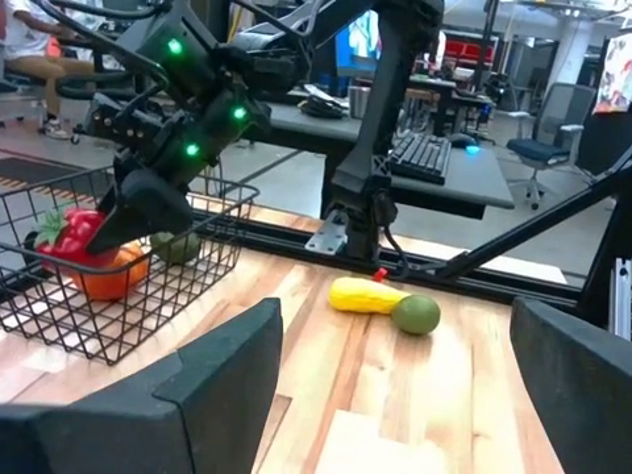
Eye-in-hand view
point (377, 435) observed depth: 15 inches
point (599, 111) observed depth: 157 inches
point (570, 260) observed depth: 110 inches
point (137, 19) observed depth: 16 inches
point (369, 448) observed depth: 15 inches
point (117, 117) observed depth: 15 inches
